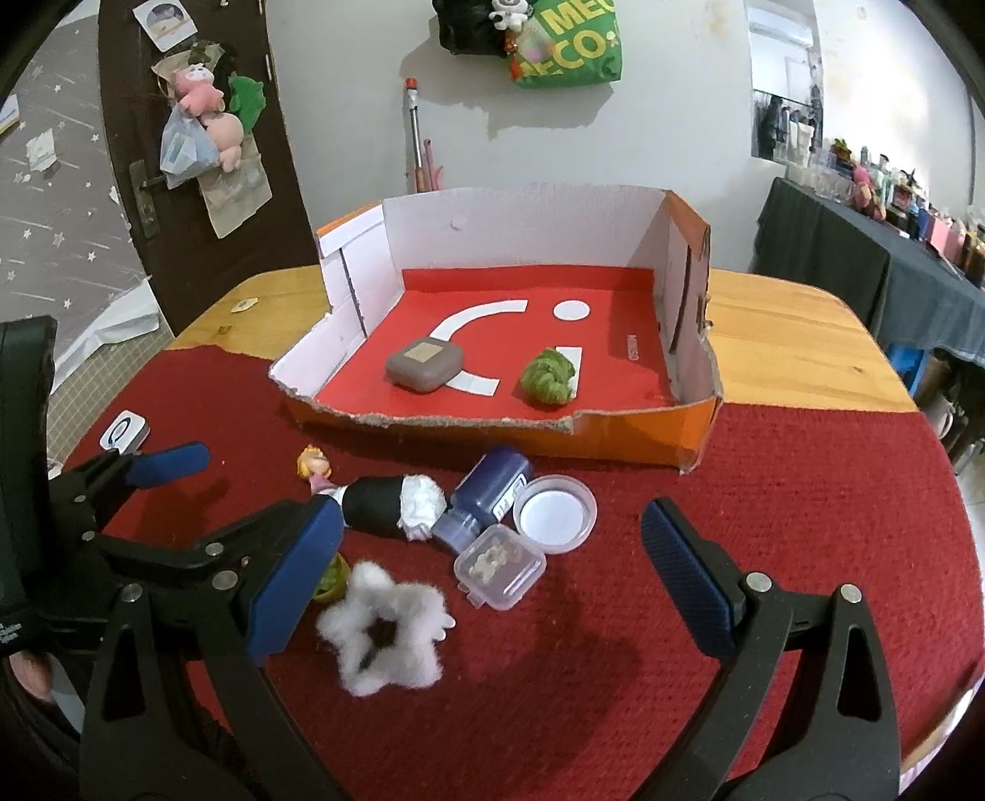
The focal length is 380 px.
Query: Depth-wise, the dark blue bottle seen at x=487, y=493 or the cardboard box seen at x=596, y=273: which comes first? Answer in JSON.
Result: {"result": "dark blue bottle"}
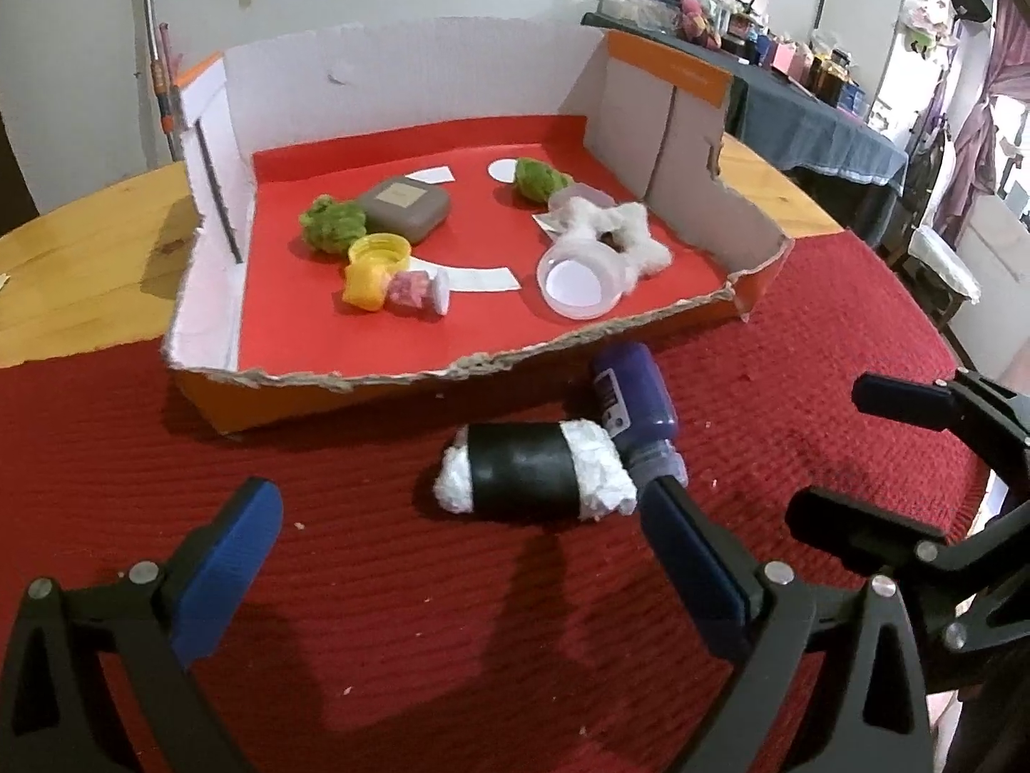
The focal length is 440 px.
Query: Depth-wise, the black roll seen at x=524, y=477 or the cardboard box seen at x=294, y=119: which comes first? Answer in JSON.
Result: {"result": "black roll"}
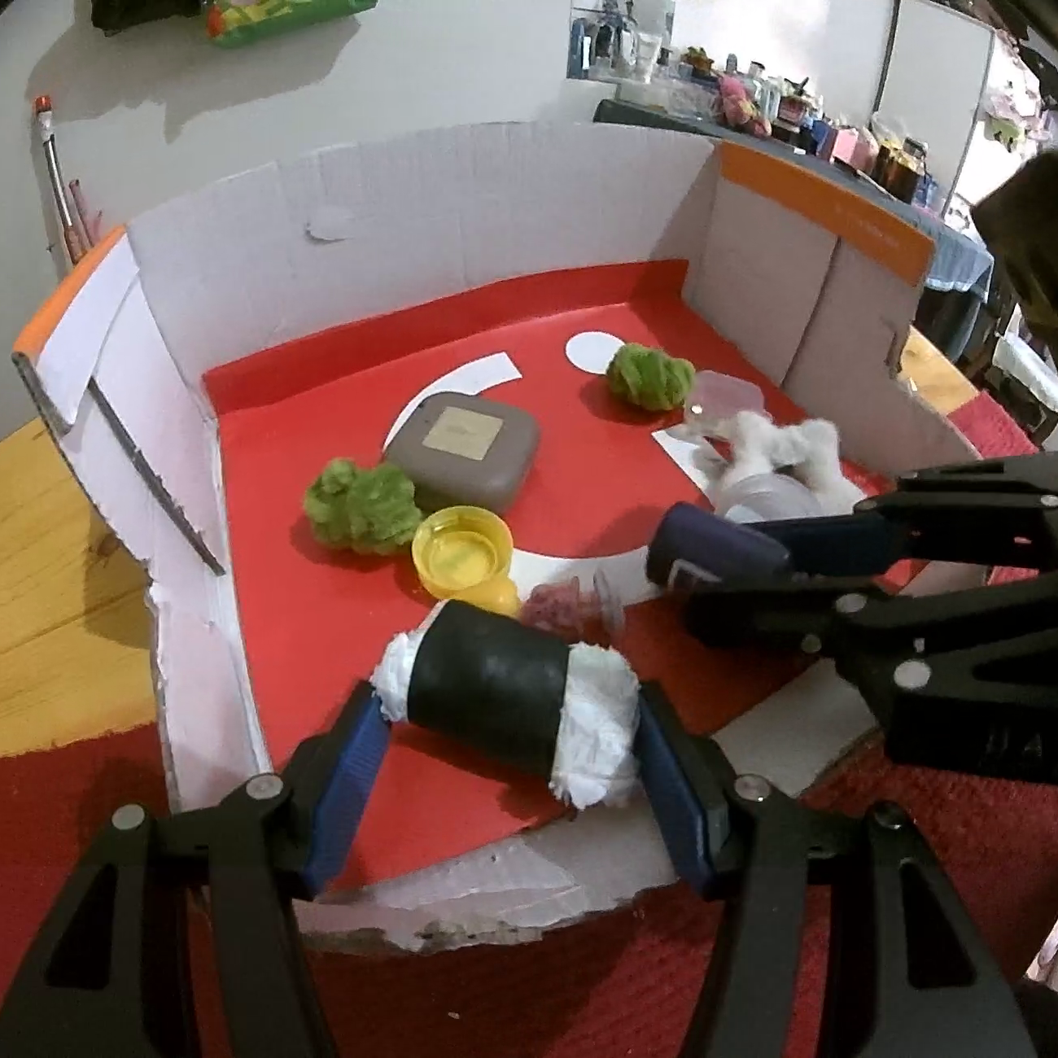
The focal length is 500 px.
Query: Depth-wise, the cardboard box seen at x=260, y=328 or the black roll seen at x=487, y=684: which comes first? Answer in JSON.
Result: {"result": "black roll"}
